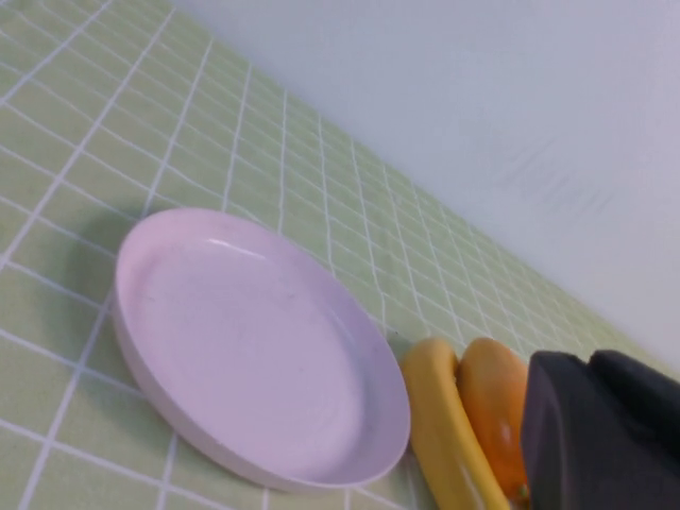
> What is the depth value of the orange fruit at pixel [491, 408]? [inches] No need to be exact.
15 in.
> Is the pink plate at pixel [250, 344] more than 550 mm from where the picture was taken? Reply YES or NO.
NO.
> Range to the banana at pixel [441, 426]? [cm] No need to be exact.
36 cm.
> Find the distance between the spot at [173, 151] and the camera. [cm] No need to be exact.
46 cm.
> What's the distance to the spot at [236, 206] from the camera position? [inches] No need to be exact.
18 in.
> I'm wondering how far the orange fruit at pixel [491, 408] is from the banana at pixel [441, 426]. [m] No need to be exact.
0.04 m.
